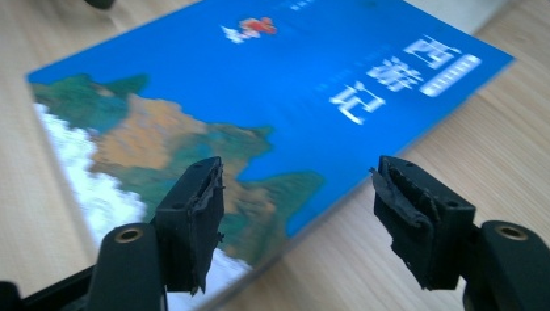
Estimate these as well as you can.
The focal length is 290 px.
<question>Estimate depth: pixel [399, 146]. Reply in plain English.</question>
<answer>The distance from the camera to pixel [399, 146] is 14.7 cm.</answer>
<question>I'd like to know which is nearer the camera: pixel [437, 230] or pixel [391, 268]. Reply in plain English.</question>
<answer>In the comparison between pixel [437, 230] and pixel [391, 268], the closer to the camera is pixel [437, 230].</answer>
<question>In the actual world, pixel [53, 269] is how far from pixel [457, 87]? Reply in plain English.</question>
<answer>Going straight from pixel [53, 269] to pixel [457, 87] covers 24.2 cm.</answer>
<question>What's the 3D distance pixel [399, 146] to pixel [210, 105]? Reply in plain English.</question>
<answer>Pixel [399, 146] and pixel [210, 105] are 10.5 cm apart.</answer>
<question>Compute the norm of the vector from pixel [437, 230] to pixel [43, 106]. Reply in plain English.</question>
<answer>The straight-line distance between pixel [437, 230] and pixel [43, 106] is 19.4 cm.</answer>
<question>Where along the depth axis is pixel [53, 269], counting from the camera? Reply in plain English.</question>
<answer>The range from the camera to pixel [53, 269] is 14.7 cm.</answer>
